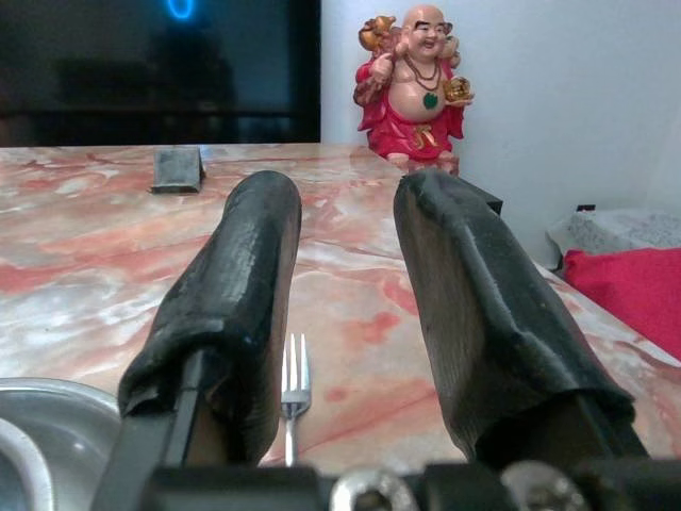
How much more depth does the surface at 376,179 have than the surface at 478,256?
606 millimeters
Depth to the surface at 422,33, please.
1093 millimeters
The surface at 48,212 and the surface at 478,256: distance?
546 millimeters
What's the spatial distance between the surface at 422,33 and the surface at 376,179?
636 millimeters
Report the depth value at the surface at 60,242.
415 millimeters
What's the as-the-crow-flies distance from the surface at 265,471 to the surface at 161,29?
1154 millimeters
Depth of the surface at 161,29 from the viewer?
993 millimeters
